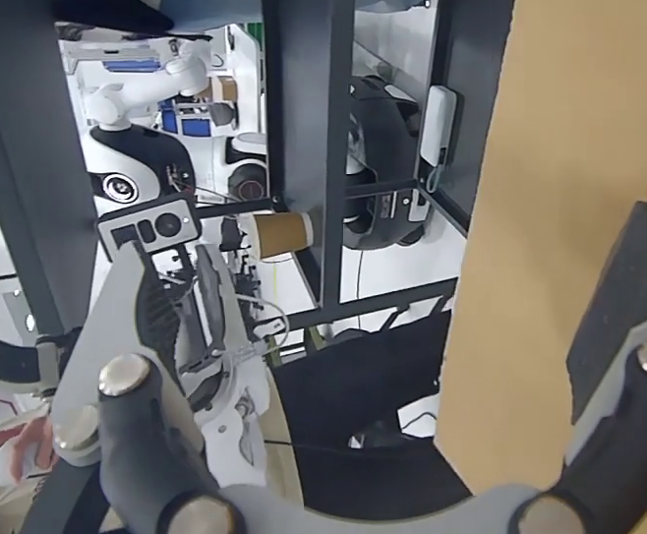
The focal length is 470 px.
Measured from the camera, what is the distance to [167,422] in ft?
0.279

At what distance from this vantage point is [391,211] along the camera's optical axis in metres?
1.650

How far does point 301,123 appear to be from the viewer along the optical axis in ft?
2.141

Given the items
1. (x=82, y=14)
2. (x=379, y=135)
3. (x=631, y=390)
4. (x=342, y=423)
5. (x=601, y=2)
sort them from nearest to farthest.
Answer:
(x=631, y=390)
(x=601, y=2)
(x=82, y=14)
(x=342, y=423)
(x=379, y=135)

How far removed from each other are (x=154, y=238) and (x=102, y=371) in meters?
0.283

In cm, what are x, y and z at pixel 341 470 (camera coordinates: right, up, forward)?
(3.1, -34.9, 86.5)

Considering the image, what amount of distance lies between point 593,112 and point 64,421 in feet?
0.415

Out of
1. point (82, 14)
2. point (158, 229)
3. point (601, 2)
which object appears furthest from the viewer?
point (82, 14)

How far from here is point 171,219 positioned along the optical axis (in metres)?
0.364

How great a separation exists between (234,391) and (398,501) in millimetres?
528

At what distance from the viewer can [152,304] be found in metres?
0.111

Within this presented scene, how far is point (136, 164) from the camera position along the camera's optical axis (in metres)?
1.510

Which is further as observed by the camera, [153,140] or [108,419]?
[153,140]

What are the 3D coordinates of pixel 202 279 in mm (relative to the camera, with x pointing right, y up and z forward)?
(-69, -10, 289)

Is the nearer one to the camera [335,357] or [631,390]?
[631,390]

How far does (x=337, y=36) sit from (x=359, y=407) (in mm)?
678

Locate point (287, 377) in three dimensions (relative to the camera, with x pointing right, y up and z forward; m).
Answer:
(-0.066, -0.212, 0.942)

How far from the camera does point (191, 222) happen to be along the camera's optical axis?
0.366 m

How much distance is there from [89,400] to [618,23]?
0.427 feet

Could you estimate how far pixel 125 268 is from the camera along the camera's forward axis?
0.381 ft

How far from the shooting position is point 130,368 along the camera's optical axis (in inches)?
3.65

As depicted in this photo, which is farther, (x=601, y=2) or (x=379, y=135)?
(x=379, y=135)

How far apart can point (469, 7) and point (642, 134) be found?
0.815 m
